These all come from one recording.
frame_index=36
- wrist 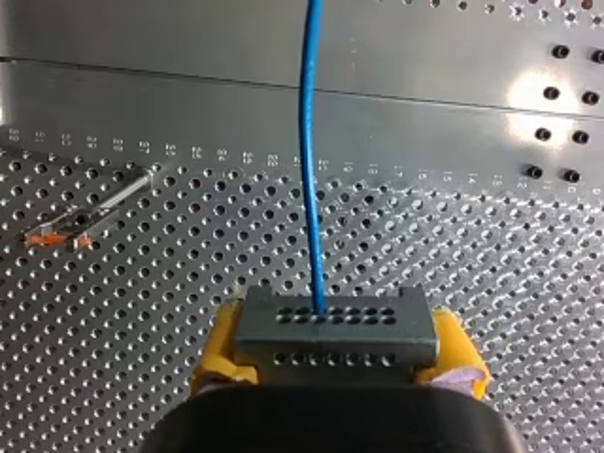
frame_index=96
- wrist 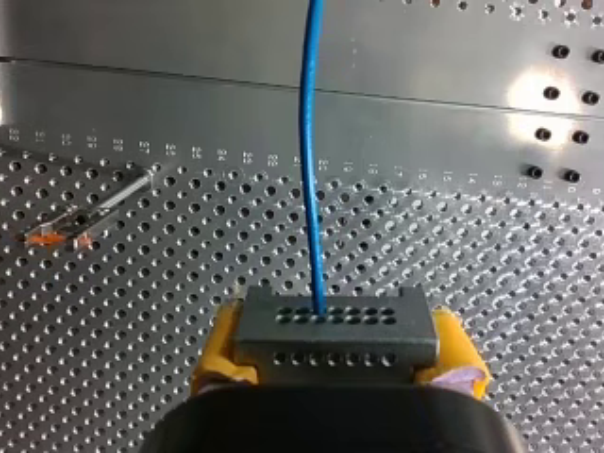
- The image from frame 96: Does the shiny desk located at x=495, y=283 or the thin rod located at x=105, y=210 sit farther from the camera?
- The shiny desk.
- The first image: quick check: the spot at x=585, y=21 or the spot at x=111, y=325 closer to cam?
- The spot at x=585, y=21.
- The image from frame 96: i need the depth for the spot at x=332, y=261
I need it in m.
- ~0.473 metres.
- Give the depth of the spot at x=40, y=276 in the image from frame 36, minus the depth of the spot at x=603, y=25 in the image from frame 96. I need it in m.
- 0.073 metres.
